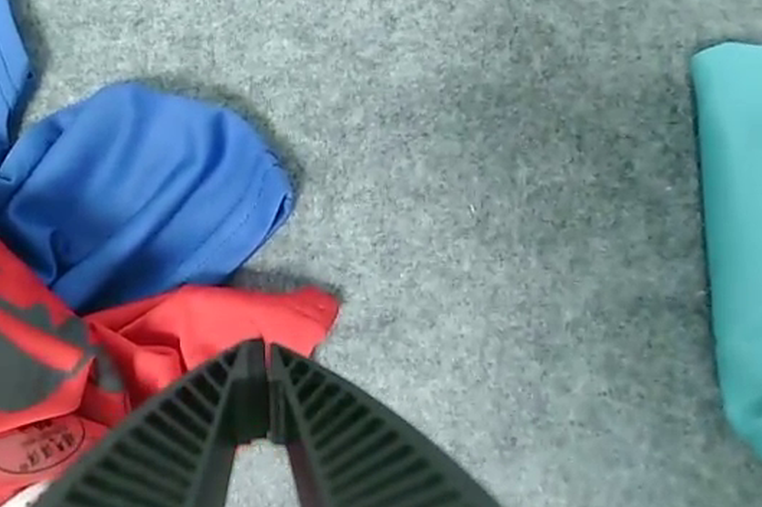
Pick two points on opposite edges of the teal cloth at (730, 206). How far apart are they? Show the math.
Actual size ≈ 13.6 cm
Edges: (730, 43), (730, 419)
Size in pixels = 419 - 43 = 376 px
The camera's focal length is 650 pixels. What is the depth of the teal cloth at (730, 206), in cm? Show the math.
Distance = focal length * actual size / size in pixels = 650 * 13.6 / 376 = 23.5 cm
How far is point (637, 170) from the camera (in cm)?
24.2
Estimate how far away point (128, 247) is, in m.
0.254
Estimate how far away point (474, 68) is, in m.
0.250
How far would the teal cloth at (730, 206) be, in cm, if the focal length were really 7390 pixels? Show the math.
Distance = focal length * actual size / size in pixels = 7390 * 13.6 / 376 = 267.3 cm
